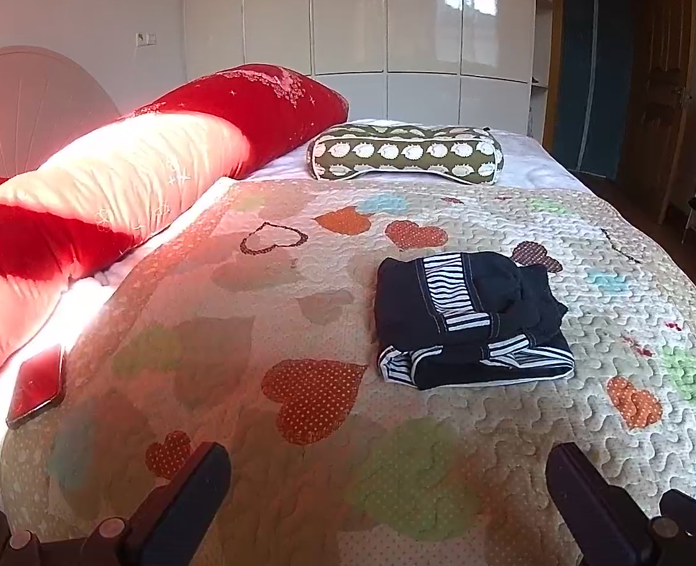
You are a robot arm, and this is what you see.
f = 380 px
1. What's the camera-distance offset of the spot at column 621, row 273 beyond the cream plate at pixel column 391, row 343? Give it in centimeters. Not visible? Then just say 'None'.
None
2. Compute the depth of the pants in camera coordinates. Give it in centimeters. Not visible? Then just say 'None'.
28.3 cm
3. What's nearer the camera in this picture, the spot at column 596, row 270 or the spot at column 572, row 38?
The spot at column 596, row 270
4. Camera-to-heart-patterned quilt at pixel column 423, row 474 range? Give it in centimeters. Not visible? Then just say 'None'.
23.5 cm
